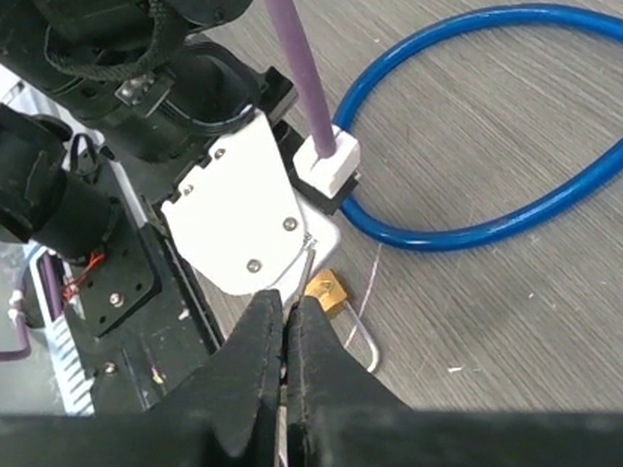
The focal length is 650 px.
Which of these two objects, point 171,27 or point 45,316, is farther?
point 45,316

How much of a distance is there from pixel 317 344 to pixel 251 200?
0.140 metres

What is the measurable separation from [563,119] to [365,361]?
186 millimetres

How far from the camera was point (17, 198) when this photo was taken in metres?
0.451

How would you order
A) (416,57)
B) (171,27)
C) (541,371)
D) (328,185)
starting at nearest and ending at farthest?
(171,27) < (328,185) < (541,371) < (416,57)

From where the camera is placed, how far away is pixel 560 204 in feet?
1.169

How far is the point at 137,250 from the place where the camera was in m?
0.515

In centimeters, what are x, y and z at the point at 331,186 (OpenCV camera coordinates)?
(0.7, -1.7, 23.2)

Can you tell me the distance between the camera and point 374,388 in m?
0.090

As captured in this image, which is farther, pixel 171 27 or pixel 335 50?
pixel 335 50

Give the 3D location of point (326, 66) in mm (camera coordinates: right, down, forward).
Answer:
(12, -131, 510)

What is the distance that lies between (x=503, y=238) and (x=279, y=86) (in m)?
0.166

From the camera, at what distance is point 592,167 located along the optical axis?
0.353m

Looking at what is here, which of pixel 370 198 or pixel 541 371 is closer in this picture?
pixel 541 371

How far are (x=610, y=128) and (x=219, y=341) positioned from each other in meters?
0.288

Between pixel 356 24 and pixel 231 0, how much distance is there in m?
0.329

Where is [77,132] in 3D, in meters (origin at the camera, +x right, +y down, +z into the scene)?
(-0.234, -0.101, 0.643)

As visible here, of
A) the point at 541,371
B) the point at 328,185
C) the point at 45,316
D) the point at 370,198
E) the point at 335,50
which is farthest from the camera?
the point at 45,316

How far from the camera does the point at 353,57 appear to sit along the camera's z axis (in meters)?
0.498

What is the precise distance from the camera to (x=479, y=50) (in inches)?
17.38

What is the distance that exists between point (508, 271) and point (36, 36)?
26.5 centimetres

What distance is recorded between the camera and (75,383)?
49.5 cm

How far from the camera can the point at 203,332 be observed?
46.2 centimetres
